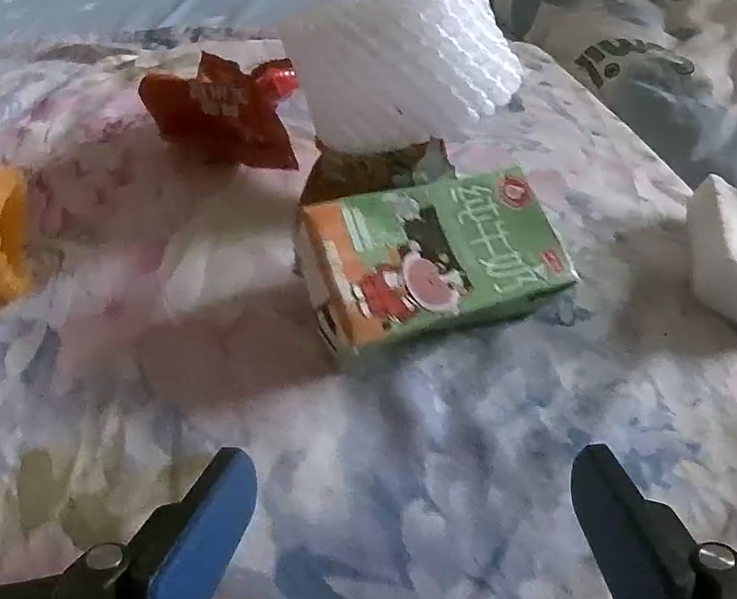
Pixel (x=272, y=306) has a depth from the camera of 18.5 centimetres.
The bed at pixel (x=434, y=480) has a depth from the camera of 14.6 centimetres.
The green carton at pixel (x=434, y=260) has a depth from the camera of 16.1 centimetres.
